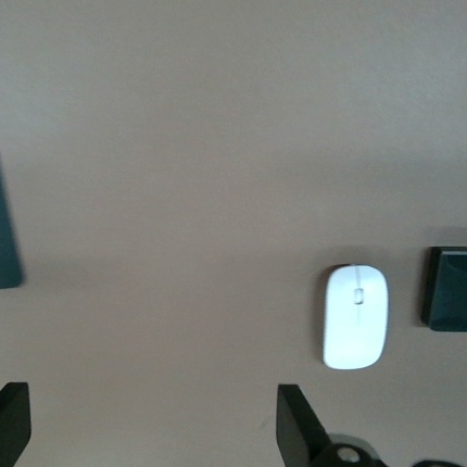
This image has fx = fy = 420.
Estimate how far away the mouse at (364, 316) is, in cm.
40.0
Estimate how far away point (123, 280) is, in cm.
42.8
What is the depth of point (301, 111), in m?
0.377
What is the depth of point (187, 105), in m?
0.380
